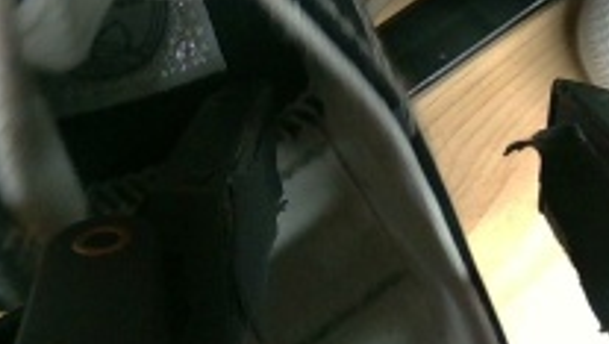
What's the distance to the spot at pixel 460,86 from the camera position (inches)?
9.8 in
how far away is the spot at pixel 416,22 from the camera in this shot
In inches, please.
9.6 in
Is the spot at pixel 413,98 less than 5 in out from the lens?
No
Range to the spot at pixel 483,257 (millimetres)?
239 mm
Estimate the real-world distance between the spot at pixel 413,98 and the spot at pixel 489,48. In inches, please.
1.4 in
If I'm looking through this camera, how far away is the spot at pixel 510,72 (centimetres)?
24.6 cm
